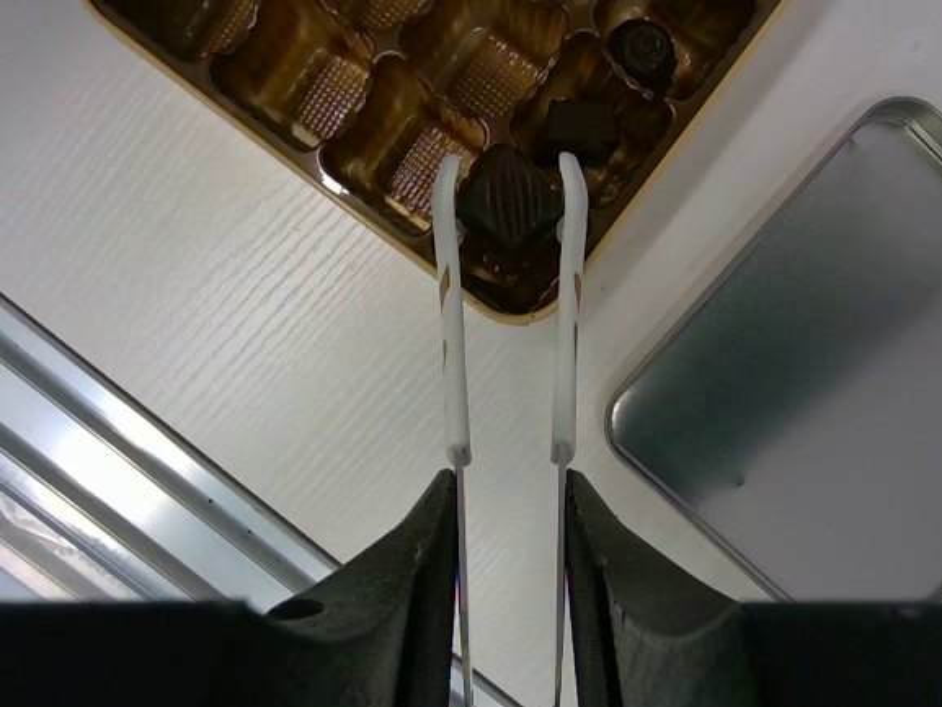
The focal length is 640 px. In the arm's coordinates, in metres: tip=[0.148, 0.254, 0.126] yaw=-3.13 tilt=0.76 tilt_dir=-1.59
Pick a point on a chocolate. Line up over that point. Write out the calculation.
Chocolate: pixel (640, 44)
Where the gripper would land: (505, 413)
Offset right in the image ≈ 0.044 m
Offset up in the image ≈ 0.125 m
Image right, in the arm's axes = (cos(yaw), sin(yaw)) = (cos(-3.13), sin(-3.13)) = (-1.000, -0.012)
Image up, in the arm's axes = (-sin(yaw), cos(yaw)) = (0.012, -1.000)
Move = offset right * image right + offset up * image up = 0.044 * (-1.000, -0.012) + 0.125 * (0.012, -1.000) = (-0.042, -0.126) m
New position = tip + move = (0.148, 0.254) + (-0.042, -0.126) = (0.106, 0.128) m
Length of the move = sqrt((-0.042)^2 + (-0.126)^2) = 0.133 m
Already lined up (within 0.02 m)? 0.133 >= 0.02, so no
